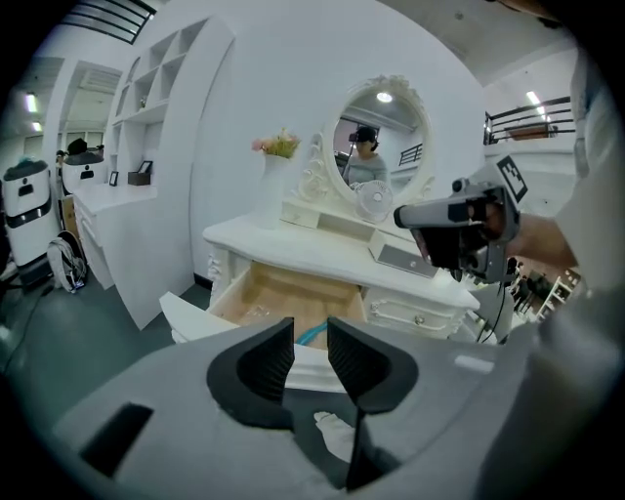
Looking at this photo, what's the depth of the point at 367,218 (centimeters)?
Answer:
~60.8 centimeters
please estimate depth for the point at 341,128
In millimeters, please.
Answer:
~589 millimeters
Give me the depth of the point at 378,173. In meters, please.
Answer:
~0.659 meters
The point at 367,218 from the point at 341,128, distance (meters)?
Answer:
~0.458 meters
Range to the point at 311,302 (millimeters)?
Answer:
~425 millimeters
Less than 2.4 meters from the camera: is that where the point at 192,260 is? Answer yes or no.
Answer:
yes
